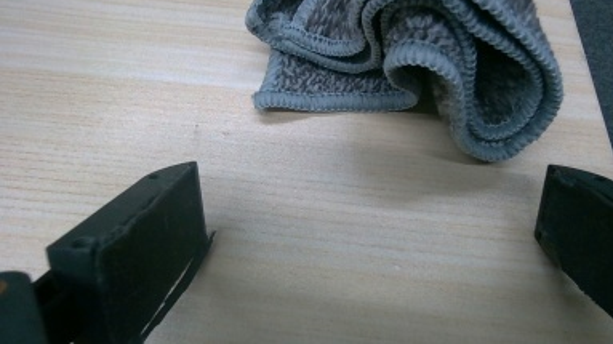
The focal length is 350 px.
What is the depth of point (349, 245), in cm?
9.6
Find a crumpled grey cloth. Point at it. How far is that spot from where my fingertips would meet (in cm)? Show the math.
Where the fingertips would meet: at (366, 172), depth ≈ 11.2 cm
Crumpled grey cloth: at (416, 48), depth ≈ 7.8 cm
Forward = object depth − fingertip depth = 7.8 − 11.2 = -3.4 cm
Right of the fingertips ≈ 0.9 cm
Down from the fingertips ≈ -3.0 cm
Total distance = √(forward² + right² + down²) = √((-3.4)² + 0.9² + (-3.0)²) = 4.6 cm
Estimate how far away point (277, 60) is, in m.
0.119
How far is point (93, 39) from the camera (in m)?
0.132
